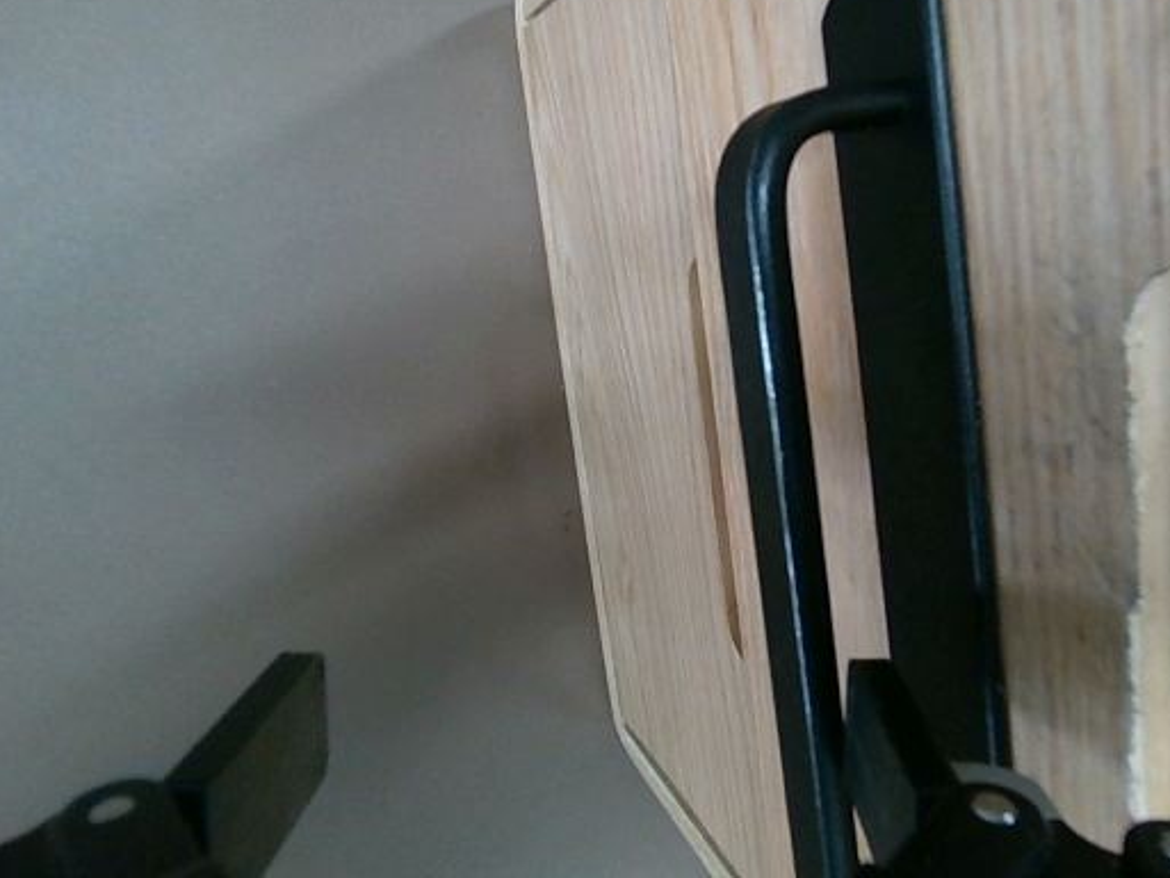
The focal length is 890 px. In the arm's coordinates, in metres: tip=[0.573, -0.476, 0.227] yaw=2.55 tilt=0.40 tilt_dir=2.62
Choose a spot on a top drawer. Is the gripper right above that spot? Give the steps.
Top drawer: at (662, 354)
Going straight down, the gripper lands at: (401, 402)
Offset right in the picture ≈ 0.069 m
Offset up in the picture ≈ 0.030 m
Picture right, in the arm's axes = (cos(yaw), sin(yaw)) = (cos(2.55), sin(2.55)) = (-0.830, 0.558)
Picture up, in the arm's axes = (-sin(yaw), cos(yaw)) = (-0.558, -0.830)
Move = offset right × picture right + offset up × picture up = 0.069 × (-0.830, 0.558) + 0.030 × (-0.558, -0.830) = (-0.074, 0.014) m
New position = tip + move = (0.573, -0.476) + (-0.074, 0.014) = (0.499, -0.462) m
Length of the move = √((-0.074)² + 0.014²) = 0.075 m
Lined up (within 0.02 m)? 0.075 ≥ 0.02, so no
